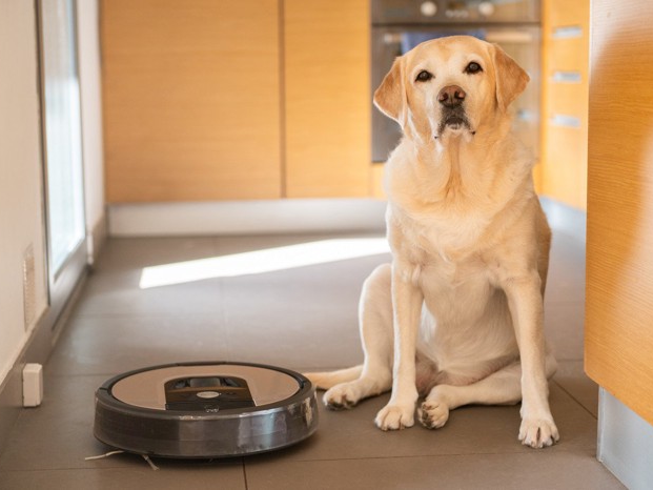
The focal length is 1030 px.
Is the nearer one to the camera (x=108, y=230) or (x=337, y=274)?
(x=337, y=274)

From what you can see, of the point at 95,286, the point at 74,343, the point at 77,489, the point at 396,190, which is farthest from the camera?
the point at 95,286

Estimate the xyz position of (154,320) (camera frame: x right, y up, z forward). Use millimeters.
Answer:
(-687, -300, 4108)

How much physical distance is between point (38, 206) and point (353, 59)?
3084 millimetres

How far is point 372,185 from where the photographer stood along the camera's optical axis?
253 inches

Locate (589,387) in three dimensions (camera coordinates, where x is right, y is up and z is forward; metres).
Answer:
(0.81, -0.44, 3.18)

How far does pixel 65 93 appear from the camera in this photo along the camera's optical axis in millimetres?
4702

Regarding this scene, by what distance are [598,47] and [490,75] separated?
39 centimetres

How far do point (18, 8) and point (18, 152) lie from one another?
18.8 inches

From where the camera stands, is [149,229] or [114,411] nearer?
[114,411]

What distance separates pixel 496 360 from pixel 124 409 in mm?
1081

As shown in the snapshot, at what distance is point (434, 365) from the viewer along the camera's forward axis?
9.88ft

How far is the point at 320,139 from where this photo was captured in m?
6.34

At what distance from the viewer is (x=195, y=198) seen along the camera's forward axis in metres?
6.35

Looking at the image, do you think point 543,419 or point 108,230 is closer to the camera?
point 543,419

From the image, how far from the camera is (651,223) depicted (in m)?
2.10

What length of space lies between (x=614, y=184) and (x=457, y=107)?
511 millimetres

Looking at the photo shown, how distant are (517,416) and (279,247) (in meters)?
3.12

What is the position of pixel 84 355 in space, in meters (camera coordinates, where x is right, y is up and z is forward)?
(-0.84, -0.38, 3.56)

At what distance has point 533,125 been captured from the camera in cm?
633

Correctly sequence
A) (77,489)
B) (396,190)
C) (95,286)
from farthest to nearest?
1. (95,286)
2. (396,190)
3. (77,489)

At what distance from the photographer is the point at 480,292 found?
9.16 ft

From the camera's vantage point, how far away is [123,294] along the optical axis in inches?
181
